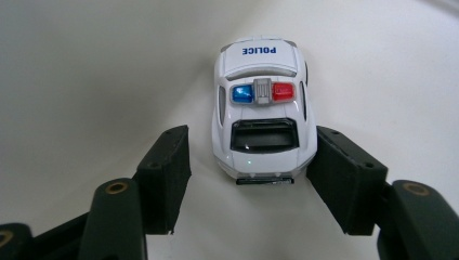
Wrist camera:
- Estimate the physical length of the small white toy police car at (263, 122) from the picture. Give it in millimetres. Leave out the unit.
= 55
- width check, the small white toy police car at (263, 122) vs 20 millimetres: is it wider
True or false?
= true
